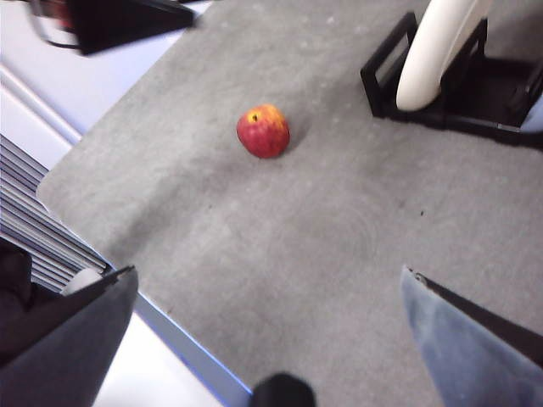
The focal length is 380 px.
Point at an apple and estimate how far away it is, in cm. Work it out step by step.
Pixel: (263, 127)
Edges: (249, 109), (278, 153)
Span in the image = √((278 − 249)² + (153 − 109)²) = 53 px
Real span ≈ 7.6 cm
Depth = focal length × real span / span in the image = 380 × 7.6 / 53 = 54.5 cm
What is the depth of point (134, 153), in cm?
73.7
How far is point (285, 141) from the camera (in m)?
0.55
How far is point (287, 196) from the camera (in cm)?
51.9
